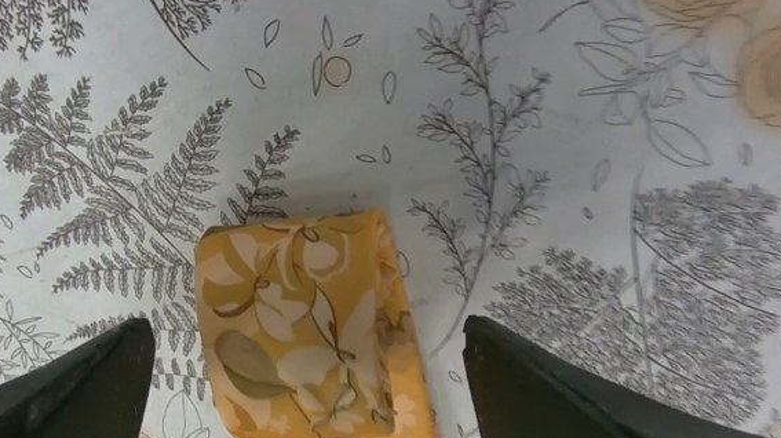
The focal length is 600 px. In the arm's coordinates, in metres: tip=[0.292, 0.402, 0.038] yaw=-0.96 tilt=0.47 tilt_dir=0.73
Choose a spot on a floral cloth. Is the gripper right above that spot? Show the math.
Floral cloth: pixel (306, 324)
Where the gripper would land: (306, 327)
Error right in the picture ≈ 0.000 m
Error up in the picture ≈ 0.006 m
Picture right, in the arm's axes = (cos(yaw), sin(yaw)) = (cos(-0.96), sin(-0.96)) = (0.574, -0.819)
Picture up, in the arm's axes = (-sin(yaw), cos(yaw)) = (0.819, 0.574)
Move = error right · picture right + error up · picture up = 0.000 · (0.574, -0.819) + 0.006 · (0.819, 0.574) = (0.005, 0.003) m
Target = tip + move = (0.292, 0.402) + (0.005, 0.003) = (0.297, 0.405) m
Length of the move = √(0.005² + 0.003²) = 0.006 m
Lined up (within 0.02 m)? 0.006 < 0.02, so yes
